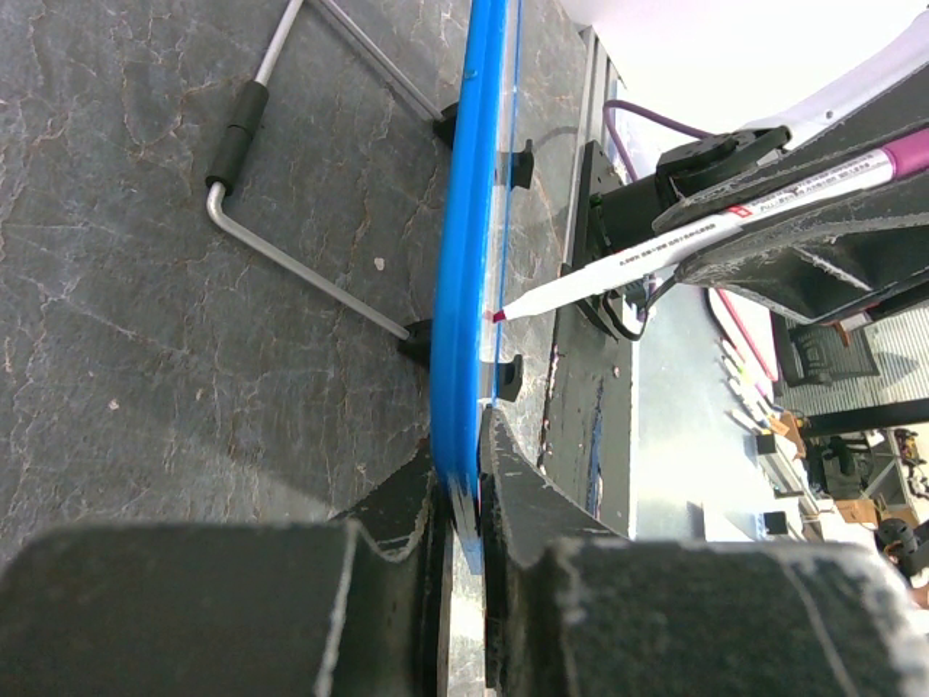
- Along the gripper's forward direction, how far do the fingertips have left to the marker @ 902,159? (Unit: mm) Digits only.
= 69
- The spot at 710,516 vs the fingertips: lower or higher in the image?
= lower
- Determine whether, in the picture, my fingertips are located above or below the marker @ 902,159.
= below
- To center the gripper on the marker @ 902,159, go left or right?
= right
